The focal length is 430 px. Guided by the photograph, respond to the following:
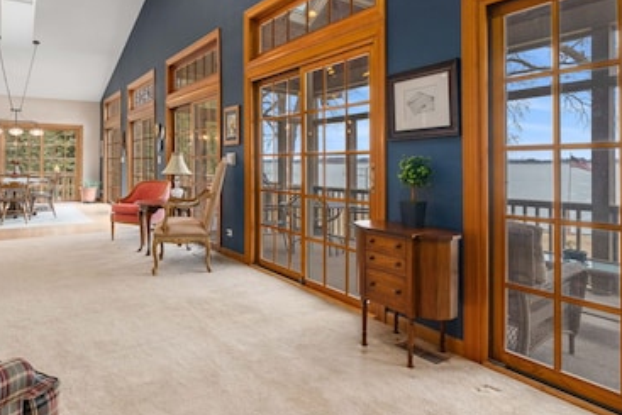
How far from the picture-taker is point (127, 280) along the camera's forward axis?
4061 mm

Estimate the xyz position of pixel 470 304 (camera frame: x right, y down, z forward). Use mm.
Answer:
(880, 524, 2611)

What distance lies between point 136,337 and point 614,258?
2.63 m

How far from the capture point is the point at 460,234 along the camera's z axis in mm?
2571

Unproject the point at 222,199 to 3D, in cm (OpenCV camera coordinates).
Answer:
(-110, -13, 527)

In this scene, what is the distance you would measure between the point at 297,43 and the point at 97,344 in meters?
2.86

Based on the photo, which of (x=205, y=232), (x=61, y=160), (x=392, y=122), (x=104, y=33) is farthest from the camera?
(x=61, y=160)

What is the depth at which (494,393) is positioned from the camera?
2274 mm

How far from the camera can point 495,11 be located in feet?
8.00

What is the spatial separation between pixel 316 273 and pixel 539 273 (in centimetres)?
194

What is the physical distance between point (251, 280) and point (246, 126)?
1.63m

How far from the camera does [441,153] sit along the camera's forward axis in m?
2.72

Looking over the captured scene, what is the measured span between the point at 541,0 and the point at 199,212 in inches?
188

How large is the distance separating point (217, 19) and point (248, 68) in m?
1.11

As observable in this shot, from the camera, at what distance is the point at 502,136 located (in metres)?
2.49

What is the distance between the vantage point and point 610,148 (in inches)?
83.0

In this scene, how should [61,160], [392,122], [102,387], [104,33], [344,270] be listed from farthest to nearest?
[61,160] → [104,33] → [344,270] → [392,122] → [102,387]

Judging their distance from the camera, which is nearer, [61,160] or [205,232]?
[205,232]

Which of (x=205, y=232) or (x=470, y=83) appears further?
(x=205, y=232)

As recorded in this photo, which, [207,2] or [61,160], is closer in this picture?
[207,2]

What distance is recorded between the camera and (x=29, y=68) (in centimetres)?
910

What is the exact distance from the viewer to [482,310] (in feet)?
8.45

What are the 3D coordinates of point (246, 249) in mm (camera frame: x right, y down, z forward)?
(-736, 442, 4837)
